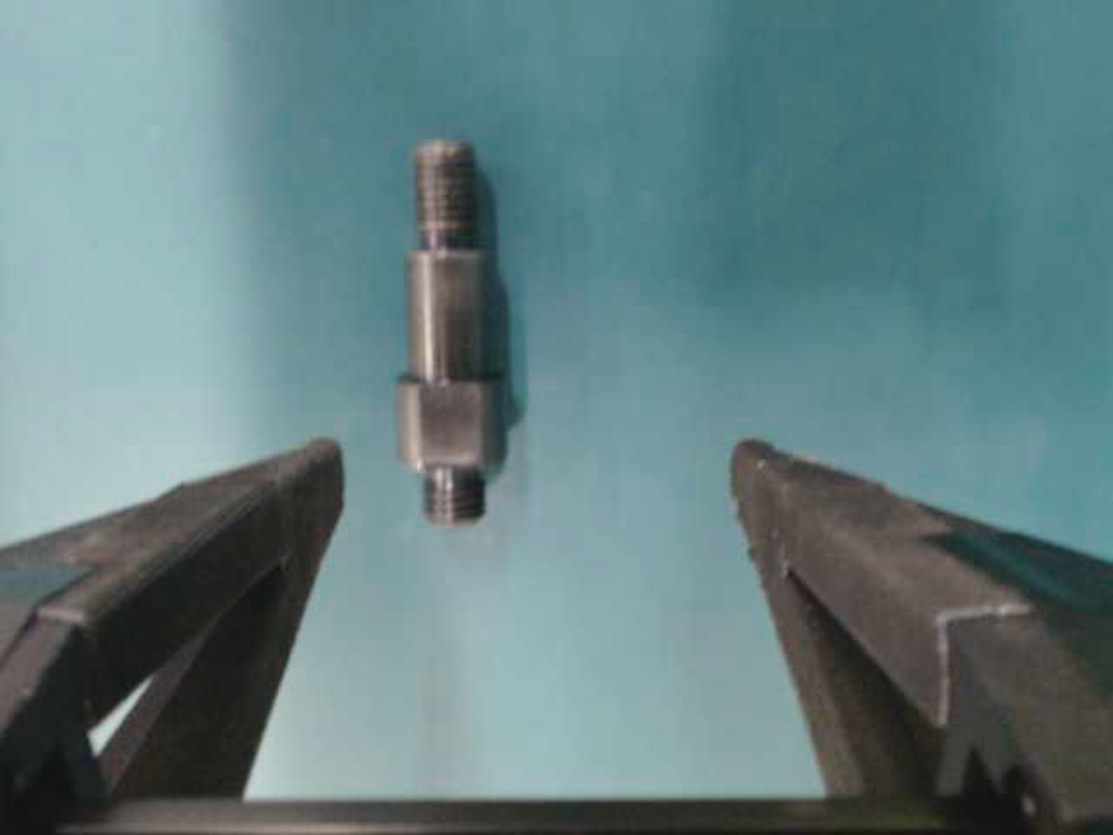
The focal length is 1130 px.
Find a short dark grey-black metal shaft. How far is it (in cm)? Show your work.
Pixel: (449, 392)
Edge pixels: (452, 141), (452, 524)
Size in the image = 524 − 141 = 383 px
Real size ≈ 7.2 cm
Depth = focal length × real size ÷ size in the image = 1130 × 7.2 ÷ 383 = 21.2 cm
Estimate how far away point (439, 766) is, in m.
0.241
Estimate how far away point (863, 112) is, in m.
0.217
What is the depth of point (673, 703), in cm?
24.5
